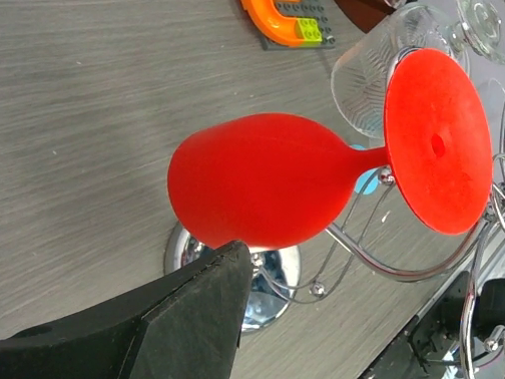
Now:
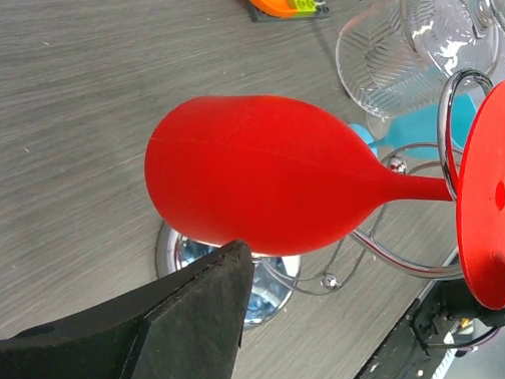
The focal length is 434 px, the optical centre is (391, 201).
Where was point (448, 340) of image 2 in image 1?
[447, 358]
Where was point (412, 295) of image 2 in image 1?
[411, 311]
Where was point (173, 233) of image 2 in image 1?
[179, 233]
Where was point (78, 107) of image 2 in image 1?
[102, 118]
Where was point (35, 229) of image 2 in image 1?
[56, 221]
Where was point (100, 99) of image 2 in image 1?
[122, 112]
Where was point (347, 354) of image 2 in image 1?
[342, 363]
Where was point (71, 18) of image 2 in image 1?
[102, 42]
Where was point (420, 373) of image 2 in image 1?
out of view
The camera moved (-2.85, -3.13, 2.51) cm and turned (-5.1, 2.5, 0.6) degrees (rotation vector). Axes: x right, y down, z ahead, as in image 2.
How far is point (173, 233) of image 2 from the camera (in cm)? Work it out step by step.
Match in image 1: (179, 233)
Lens distortion: small
With the camera's turn undone = (179, 233) rotated by (5.1, -2.5, -0.6) degrees = (156, 197)
Disparity in y = 197 - 233 = -36 px
Pixels from centre = 197 - 201 = -4 px
Depth = (focal length × move down - pixels from centre × move ahead) / disparity = (434 × (-3.13) - (-4) × 2.51) / (-36) = (-1358.42 - (-10.04)) / (-36) = -1348.38 / (-36) = 37.5 cm
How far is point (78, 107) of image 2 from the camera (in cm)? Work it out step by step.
Match in image 1: (102, 118)
Lens distortion: small
With the camera's turn undone = (102, 118) rotated by (5.1, -2.5, -0.6) degrees = (66, 77)
Disparity in y = 77 - 107 = -30 px
Pixels from centre = 77 - 201 = -124 px
Depth = (focal length × move down - pixels from centre × move ahead) / disparity = (434 × (-3.13) - (-124) × 2.51) / (-30) = (-1358.42 - (-311.24)) / (-30) = -1047.18 / (-30) = 34.9 cm
